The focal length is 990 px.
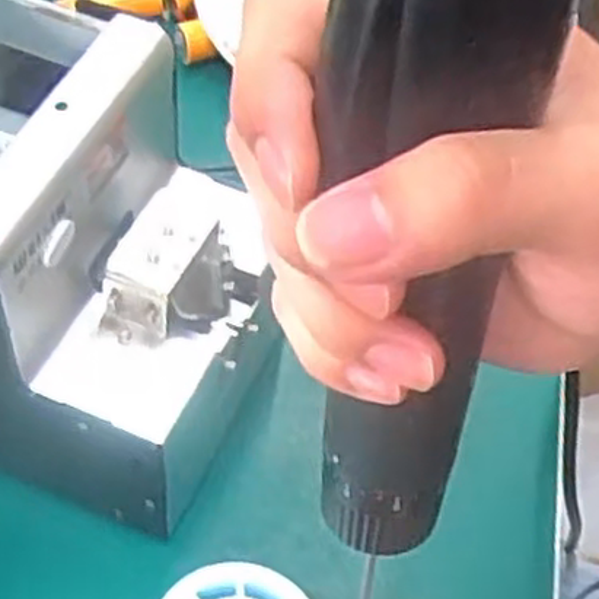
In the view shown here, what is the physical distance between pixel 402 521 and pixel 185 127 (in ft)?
1.23

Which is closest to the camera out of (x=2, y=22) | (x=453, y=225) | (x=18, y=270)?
(x=453, y=225)

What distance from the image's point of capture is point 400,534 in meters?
0.26

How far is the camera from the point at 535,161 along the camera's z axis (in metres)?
0.17

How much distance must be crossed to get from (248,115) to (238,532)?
24.2 cm

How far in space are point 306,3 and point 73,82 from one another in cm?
17.1

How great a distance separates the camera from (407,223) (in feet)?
0.55

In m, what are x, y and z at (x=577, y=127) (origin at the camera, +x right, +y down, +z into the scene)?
(0.048, -0.030, 0.181)

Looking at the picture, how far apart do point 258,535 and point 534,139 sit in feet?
0.83

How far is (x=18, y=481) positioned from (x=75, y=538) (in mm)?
35

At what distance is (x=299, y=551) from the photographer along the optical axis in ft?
1.27

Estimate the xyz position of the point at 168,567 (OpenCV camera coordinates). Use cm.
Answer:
(-5.2, 10.6, 38.2)

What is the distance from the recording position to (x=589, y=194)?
0.564 ft

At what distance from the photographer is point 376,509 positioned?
255 millimetres

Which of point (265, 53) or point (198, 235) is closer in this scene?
point (265, 53)

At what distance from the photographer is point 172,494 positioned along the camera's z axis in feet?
1.27

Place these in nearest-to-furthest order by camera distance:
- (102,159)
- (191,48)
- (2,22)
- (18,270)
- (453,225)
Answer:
(453,225), (18,270), (102,159), (2,22), (191,48)

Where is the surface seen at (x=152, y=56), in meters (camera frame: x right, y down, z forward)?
(-0.052, -0.085, 0.352)

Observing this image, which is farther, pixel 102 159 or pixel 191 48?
pixel 191 48

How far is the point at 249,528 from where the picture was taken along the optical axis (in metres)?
0.39

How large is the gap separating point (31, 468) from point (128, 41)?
0.565ft

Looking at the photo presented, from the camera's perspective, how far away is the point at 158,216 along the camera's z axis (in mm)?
362

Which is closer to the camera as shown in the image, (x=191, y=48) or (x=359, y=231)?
(x=359, y=231)
